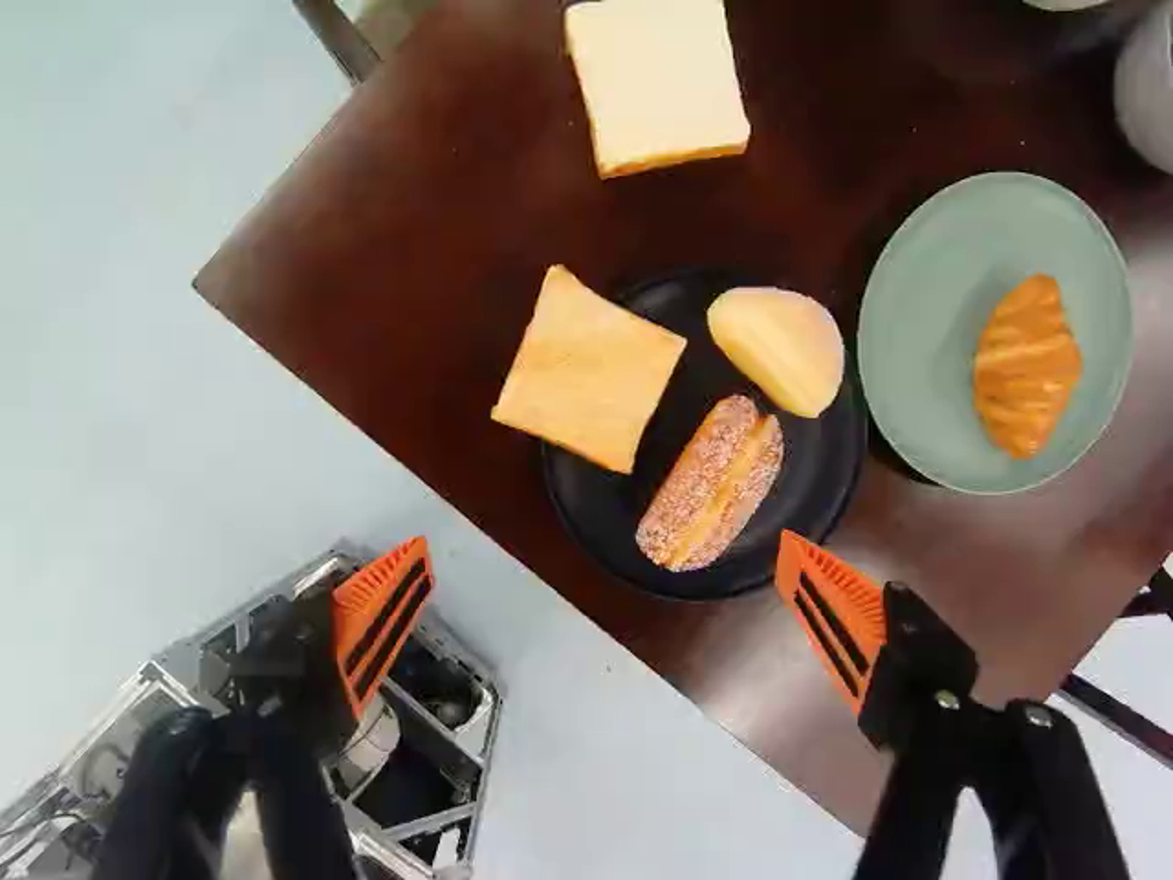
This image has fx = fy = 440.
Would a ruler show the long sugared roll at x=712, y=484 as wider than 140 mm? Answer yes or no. No
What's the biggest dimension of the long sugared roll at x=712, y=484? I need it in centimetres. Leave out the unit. 13.0
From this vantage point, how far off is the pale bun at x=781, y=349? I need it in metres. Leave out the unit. 0.293
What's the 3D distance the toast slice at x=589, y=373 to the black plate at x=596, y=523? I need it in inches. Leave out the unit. 4.6
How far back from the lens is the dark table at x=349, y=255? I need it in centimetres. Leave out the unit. 31.7
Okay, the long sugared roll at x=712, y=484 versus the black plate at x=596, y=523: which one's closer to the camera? long sugared roll
